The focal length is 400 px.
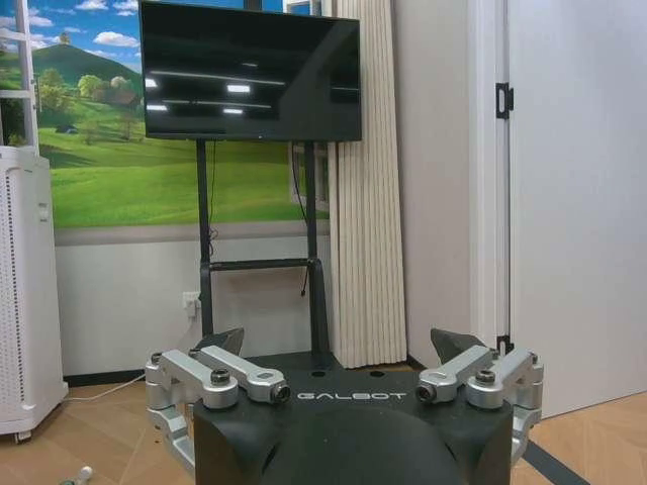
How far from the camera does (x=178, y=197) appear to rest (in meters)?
1.921

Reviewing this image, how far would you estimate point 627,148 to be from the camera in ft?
4.990

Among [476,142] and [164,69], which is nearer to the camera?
[476,142]

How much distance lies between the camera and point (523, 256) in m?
1.433

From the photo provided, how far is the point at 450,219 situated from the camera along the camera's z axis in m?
1.618

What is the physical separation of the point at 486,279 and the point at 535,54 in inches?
32.38

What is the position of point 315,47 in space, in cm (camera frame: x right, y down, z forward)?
(-1.2, -89.5, 177.8)

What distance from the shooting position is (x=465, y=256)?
1529mm

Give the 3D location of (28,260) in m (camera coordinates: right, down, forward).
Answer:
(-1.023, 0.051, 1.384)

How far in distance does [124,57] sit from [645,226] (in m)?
2.371

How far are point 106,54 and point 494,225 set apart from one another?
1.851 metres

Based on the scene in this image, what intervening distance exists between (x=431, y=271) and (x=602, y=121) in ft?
2.855

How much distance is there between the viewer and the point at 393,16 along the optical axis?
1.981m

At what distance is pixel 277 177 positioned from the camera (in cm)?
200.9

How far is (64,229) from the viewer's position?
1.829 m

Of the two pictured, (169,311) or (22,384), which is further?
(169,311)

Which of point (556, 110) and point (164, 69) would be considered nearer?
point (556, 110)
